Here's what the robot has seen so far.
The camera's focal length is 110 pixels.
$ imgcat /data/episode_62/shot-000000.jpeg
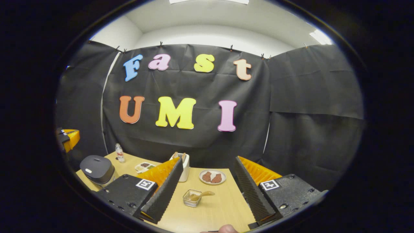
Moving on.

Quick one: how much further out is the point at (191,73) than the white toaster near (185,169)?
0.338 m

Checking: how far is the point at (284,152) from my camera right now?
0.685 m

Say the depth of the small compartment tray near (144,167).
0.621 m

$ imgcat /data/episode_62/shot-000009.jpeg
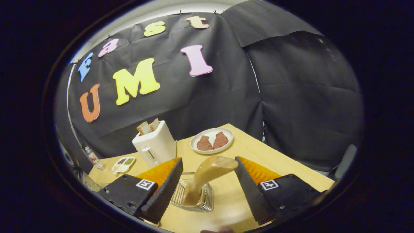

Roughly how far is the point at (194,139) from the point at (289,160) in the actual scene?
0.417 m

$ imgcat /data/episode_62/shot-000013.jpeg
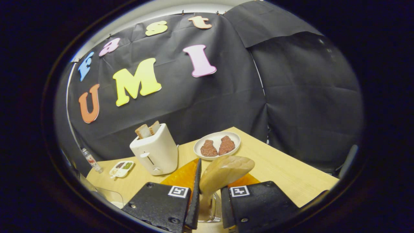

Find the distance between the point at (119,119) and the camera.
0.502 m

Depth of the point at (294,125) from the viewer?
0.566 m

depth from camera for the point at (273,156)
0.265 m

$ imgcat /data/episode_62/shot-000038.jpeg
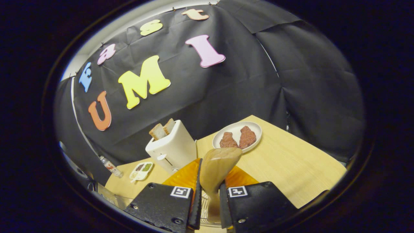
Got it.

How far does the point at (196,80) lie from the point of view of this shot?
0.571 m

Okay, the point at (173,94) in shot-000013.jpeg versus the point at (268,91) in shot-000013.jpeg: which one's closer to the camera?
the point at (173,94) in shot-000013.jpeg

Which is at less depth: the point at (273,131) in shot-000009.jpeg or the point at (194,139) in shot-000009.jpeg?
the point at (194,139) in shot-000009.jpeg

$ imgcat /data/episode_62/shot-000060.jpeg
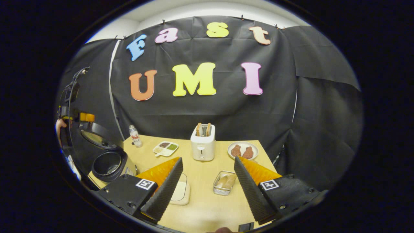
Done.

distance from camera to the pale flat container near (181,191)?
0.314 m

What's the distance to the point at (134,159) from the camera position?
0.504 m

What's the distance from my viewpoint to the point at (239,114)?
0.807 m

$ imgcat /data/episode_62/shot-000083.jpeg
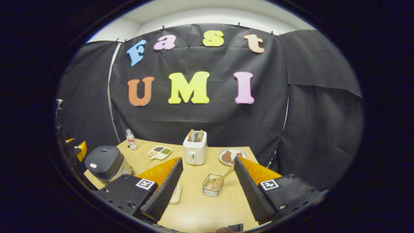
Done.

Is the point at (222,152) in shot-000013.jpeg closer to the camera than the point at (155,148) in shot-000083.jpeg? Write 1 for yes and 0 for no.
1

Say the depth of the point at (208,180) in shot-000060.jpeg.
0.406 m

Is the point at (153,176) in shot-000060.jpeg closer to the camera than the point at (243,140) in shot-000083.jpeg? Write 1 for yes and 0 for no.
1

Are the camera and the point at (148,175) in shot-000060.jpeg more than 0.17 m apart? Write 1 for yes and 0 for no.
0

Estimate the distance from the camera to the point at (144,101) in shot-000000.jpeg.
0.841 m

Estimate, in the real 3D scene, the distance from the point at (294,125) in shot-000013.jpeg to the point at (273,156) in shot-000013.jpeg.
0.527 m

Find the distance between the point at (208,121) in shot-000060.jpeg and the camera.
0.843 m

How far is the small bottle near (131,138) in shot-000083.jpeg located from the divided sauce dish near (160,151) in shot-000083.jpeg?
0.255 m

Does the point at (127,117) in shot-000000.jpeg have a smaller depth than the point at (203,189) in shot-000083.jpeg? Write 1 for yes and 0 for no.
0

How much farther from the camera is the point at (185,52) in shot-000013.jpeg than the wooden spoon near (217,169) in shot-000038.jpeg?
0.498 m

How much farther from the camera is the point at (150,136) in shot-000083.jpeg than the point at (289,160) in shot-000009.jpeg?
0.676 m

